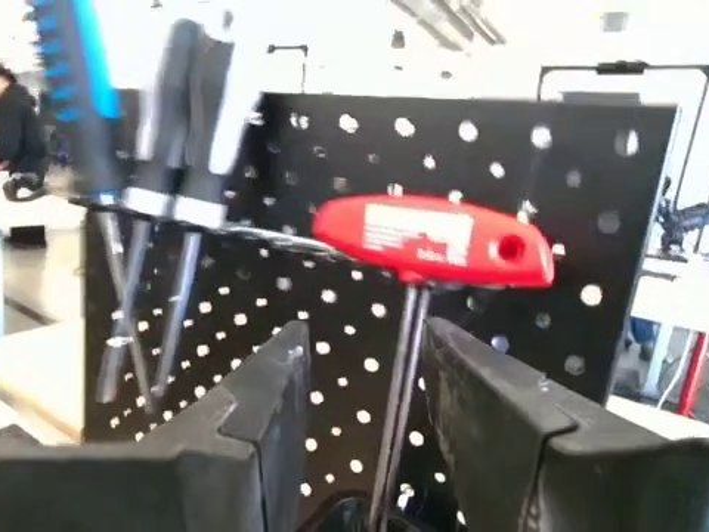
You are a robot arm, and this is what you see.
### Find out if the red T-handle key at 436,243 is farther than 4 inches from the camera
yes

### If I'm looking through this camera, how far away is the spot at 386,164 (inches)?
about 7.7 inches

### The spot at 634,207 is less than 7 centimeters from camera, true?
no

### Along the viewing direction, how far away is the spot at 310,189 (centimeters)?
about 21.2 centimeters

